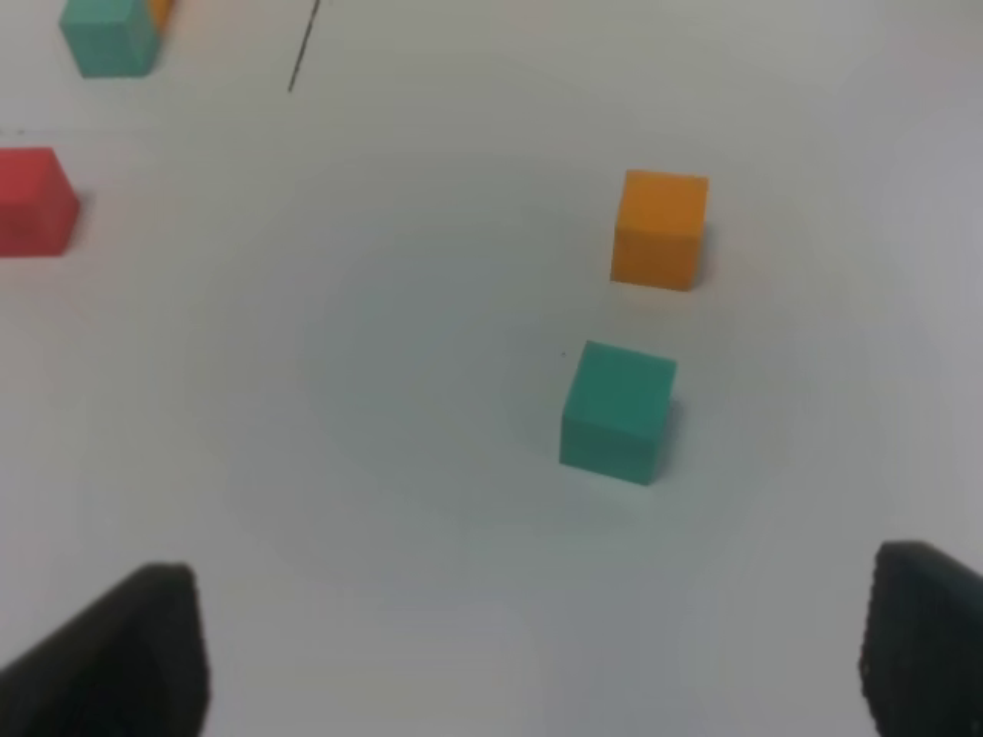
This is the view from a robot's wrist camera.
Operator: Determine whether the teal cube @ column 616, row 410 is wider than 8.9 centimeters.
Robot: no
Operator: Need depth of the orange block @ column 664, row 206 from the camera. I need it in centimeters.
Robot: 44.6 centimeters
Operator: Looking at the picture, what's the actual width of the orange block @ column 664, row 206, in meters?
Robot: 0.040 meters
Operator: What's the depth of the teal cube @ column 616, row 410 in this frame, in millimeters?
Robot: 378 millimeters
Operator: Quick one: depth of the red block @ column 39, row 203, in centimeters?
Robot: 47.0 centimeters
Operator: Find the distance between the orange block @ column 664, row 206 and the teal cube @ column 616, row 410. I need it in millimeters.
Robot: 121 millimeters
